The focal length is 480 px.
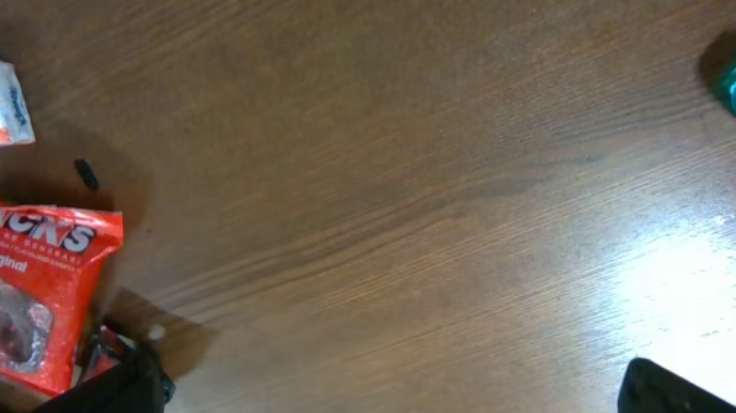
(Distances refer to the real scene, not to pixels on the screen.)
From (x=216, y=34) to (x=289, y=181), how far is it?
0.105 meters

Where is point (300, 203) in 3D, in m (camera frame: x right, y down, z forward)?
(-0.046, -0.002, 0.329)

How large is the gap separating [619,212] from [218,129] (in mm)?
275

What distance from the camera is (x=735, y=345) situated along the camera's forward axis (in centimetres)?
32.3

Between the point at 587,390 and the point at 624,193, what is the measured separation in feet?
0.491

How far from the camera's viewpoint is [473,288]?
33.1cm

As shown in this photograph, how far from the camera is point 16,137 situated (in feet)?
1.035

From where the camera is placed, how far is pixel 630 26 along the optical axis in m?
0.283

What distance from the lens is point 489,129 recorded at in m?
0.305

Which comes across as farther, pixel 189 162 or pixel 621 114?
pixel 189 162

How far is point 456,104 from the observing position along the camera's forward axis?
304 millimetres

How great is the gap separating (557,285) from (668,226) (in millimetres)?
83

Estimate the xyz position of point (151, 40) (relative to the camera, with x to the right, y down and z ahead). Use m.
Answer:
(-0.140, -0.108, 0.313)

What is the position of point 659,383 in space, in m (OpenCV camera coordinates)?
(0.051, 0.031, 0.080)

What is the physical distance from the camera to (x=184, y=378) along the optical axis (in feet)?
1.215

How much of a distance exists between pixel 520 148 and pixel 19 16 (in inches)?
13.34

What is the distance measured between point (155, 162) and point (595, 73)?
11.67 inches

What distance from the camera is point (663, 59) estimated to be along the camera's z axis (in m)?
0.285

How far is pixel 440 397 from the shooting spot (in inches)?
13.94

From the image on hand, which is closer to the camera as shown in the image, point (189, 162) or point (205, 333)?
point (189, 162)
